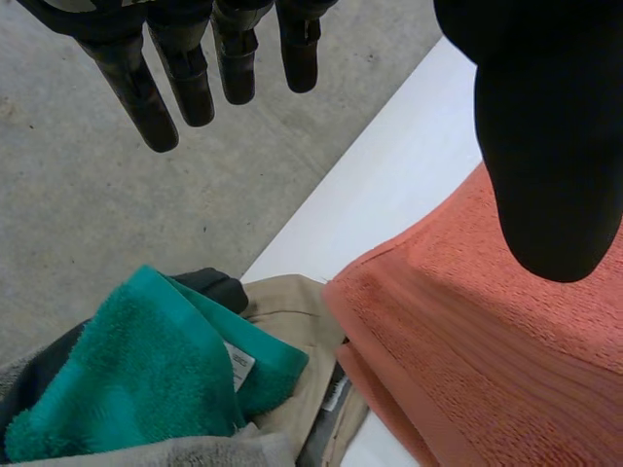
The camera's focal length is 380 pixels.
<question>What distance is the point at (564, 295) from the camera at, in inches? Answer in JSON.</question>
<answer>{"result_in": 7.9}</answer>
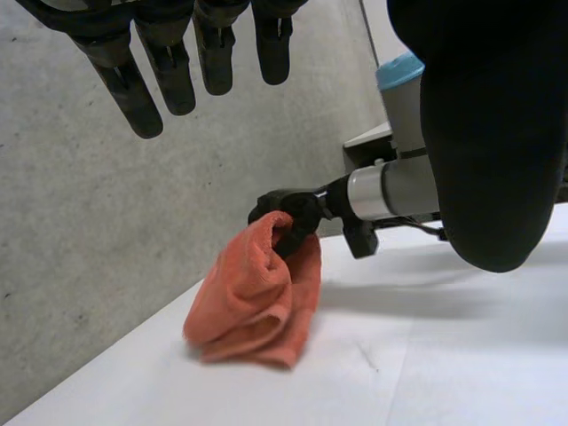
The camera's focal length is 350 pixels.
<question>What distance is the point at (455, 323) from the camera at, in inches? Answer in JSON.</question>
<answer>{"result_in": 15.0}</answer>
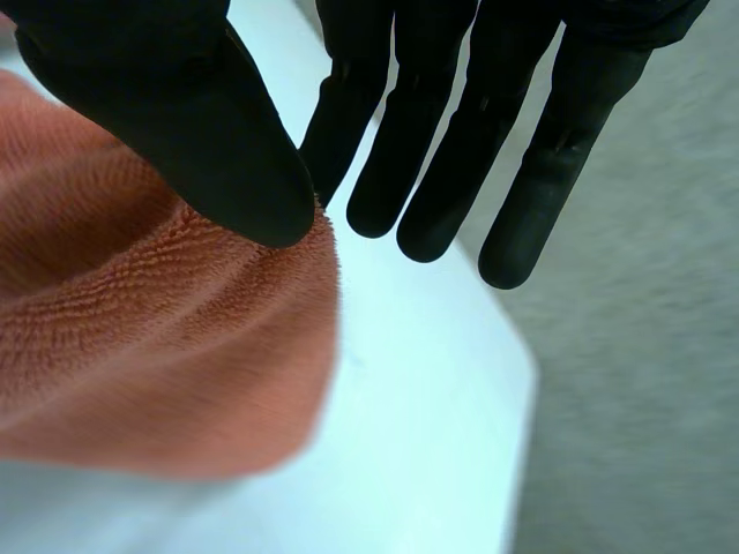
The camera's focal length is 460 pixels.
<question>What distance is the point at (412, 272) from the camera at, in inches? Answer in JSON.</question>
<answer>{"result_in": 22.1}</answer>
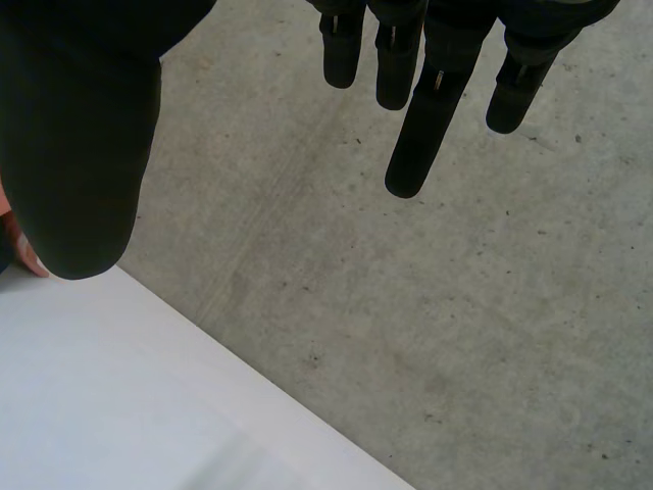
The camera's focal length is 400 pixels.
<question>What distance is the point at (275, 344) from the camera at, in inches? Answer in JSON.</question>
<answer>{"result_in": 27.3}</answer>
